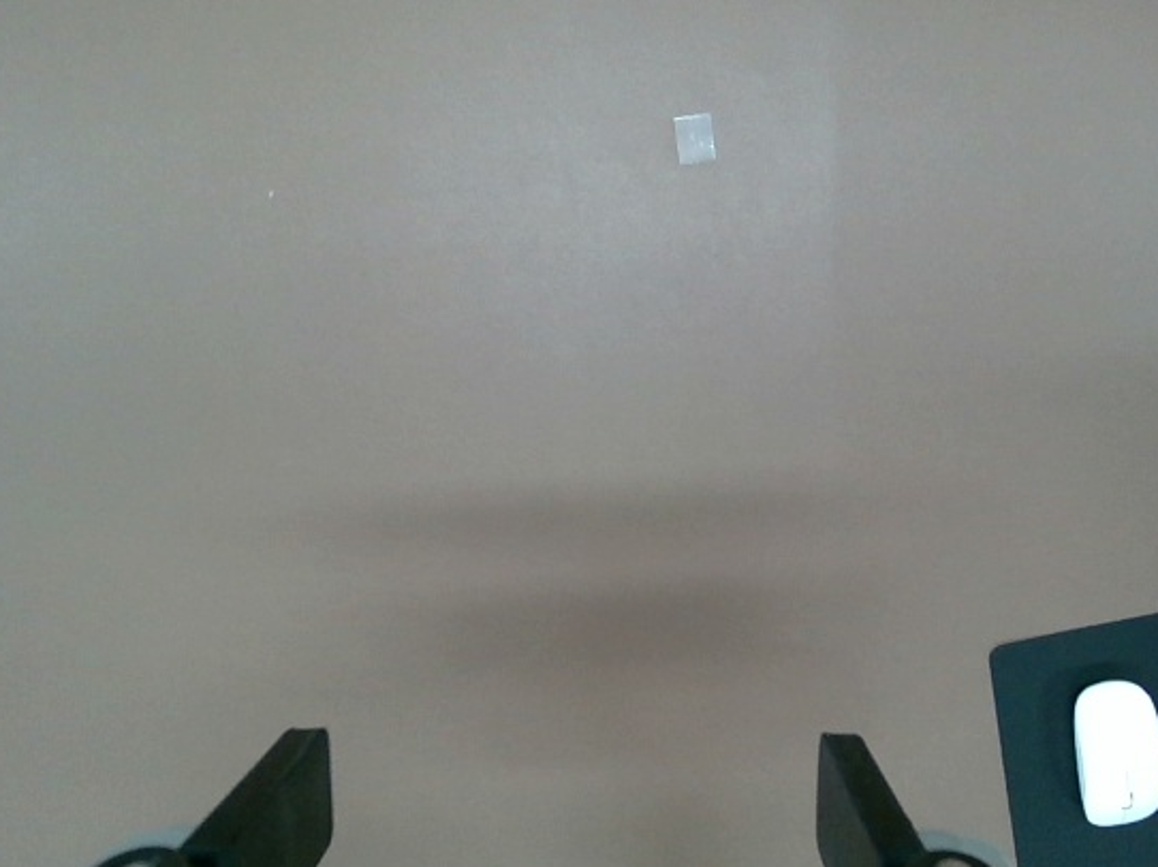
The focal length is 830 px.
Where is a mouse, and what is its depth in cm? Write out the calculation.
Position in the image: (1118, 752)
Edge pixels: (1114, 679), (1125, 824)
Apparent size = sqrt((1125 - 1114)^2 + (824 - 679)^2) = 145 px
True size ≈ 10.7 cm
Depth = focal length * true size / apparent size = 830 * 10.7 / 145 = 61.2 cm
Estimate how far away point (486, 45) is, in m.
0.525
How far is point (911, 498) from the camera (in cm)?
57.2
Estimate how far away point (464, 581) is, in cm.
57.8
